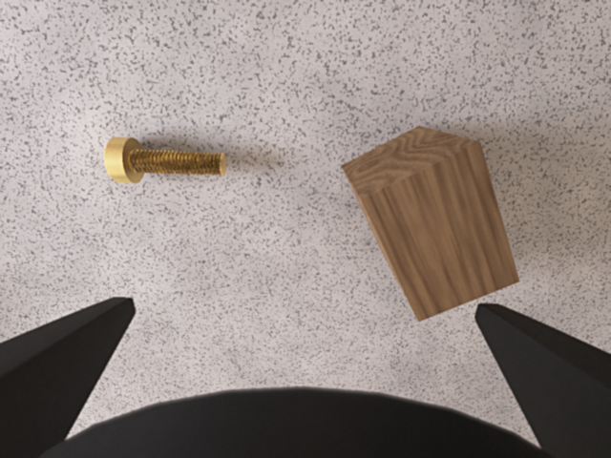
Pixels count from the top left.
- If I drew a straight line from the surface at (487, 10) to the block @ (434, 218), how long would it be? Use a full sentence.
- The block @ (434, 218) lies at a distance from the surface at (487, 10) of about 10.7 cm.
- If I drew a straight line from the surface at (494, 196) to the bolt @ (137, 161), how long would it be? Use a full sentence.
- The bolt @ (137, 161) lies at a distance from the surface at (494, 196) of about 15.8 cm.
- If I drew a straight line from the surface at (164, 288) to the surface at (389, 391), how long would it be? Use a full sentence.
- The surface at (389, 391) lies at a distance from the surface at (164, 288) of about 18.5 cm.
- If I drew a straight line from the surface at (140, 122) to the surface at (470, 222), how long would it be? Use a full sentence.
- The surface at (470, 222) lies at a distance from the surface at (140, 122) of about 16.3 cm.
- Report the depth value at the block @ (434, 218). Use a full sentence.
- The camera's distance to the block @ (434, 218) comes out to 12.0 cm.
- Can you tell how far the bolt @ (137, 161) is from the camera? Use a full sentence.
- The distance from the camera to the bolt @ (137, 161) is 15.2 cm.
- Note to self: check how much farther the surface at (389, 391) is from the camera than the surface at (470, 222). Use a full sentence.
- Subtracting the depth of the surface at (470, 222) from that of the surface at (389, 391) gives 12.3 cm.
